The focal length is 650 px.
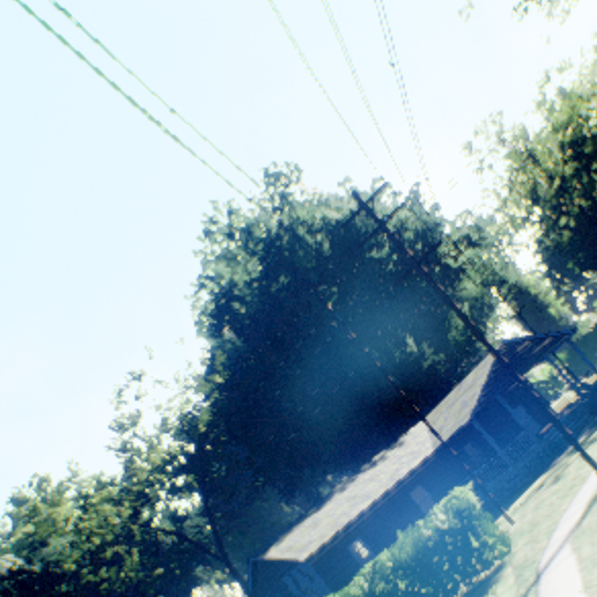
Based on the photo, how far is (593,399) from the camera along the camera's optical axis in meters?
31.6

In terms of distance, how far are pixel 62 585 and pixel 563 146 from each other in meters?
56.4

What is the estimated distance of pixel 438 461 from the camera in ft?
121

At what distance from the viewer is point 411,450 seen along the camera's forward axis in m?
38.1

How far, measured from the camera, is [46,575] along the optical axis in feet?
195

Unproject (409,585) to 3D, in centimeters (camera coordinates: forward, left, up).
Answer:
(1917, -348, -907)

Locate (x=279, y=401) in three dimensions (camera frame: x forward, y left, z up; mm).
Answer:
(53515, 1377, -8676)

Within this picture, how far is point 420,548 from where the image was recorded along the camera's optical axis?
19.4 m

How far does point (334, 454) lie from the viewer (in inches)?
1933

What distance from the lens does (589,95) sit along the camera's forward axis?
4033 centimetres

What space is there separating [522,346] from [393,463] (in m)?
10.3

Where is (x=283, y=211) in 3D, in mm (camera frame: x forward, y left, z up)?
(58364, 865, 6843)

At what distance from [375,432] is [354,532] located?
20.5 m

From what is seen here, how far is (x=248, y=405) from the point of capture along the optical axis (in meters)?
56.7

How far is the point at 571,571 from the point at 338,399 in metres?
37.4

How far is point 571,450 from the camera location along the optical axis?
29595 mm

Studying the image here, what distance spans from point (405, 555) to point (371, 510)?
48.6 ft
